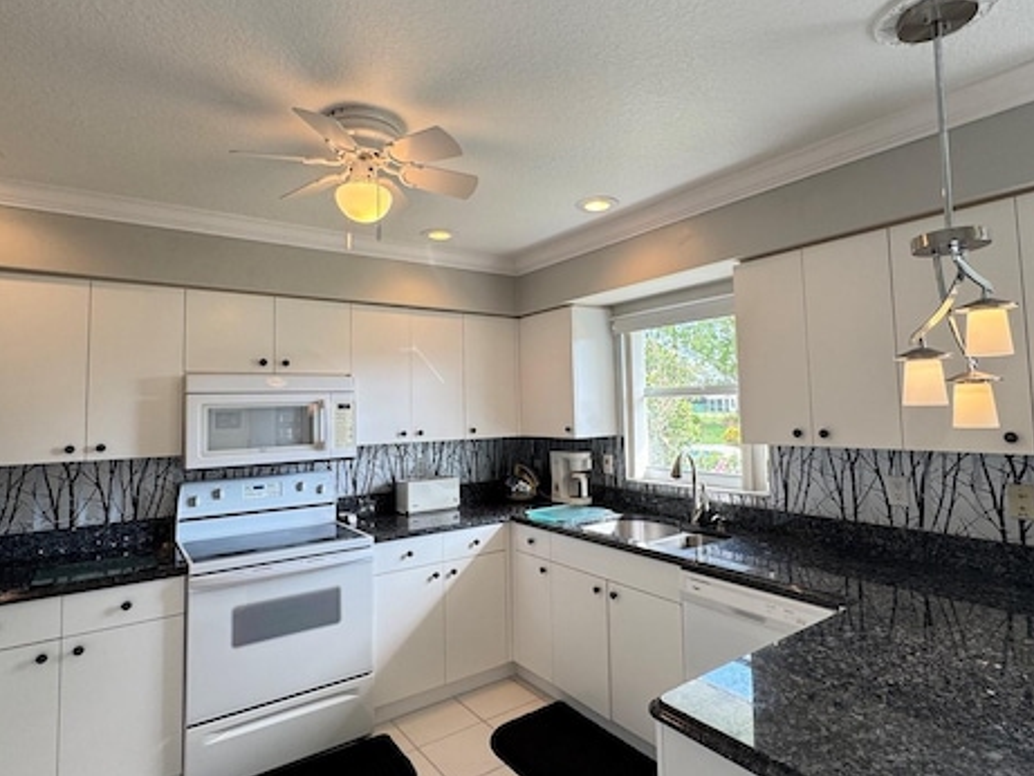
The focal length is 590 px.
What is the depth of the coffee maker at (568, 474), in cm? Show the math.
Edges: (572, 451), (572, 504)
Real size ~ 33.0 cm
Size in the image = 504 - 451 = 53 px
Depth = focal length * real size / size in the image = 590 * 33.0 / 53 = 367.4 cm
